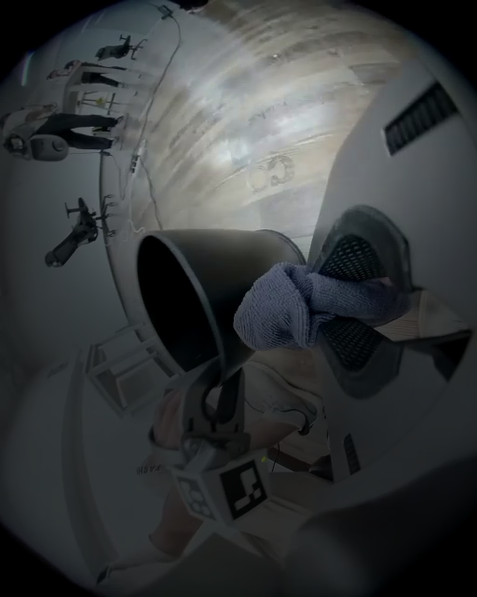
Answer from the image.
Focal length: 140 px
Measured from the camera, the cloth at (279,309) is 82 millimetres away.
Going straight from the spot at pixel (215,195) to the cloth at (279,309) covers 416 millimetres.
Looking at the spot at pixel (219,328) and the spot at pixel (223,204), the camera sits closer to the spot at pixel (219,328).
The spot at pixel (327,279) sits 83 millimetres from the camera.
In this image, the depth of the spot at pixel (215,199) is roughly 352 millimetres.
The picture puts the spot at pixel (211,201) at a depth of 363 millimetres.
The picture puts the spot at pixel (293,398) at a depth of 347 millimetres.
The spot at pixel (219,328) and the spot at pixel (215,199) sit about 401 millimetres from each other.
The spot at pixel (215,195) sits 347 millimetres from the camera.
